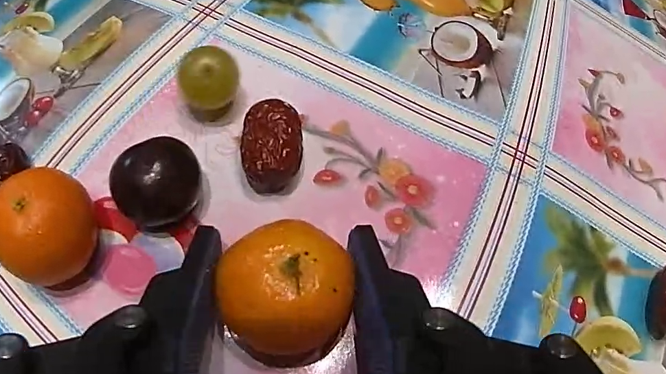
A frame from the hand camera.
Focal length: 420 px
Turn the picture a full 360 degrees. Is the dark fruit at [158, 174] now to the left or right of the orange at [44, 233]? Right.
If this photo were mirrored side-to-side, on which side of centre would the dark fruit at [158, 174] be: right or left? Right.
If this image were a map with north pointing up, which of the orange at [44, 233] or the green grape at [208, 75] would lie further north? The green grape.
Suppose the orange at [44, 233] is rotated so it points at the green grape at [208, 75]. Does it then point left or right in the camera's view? Right.
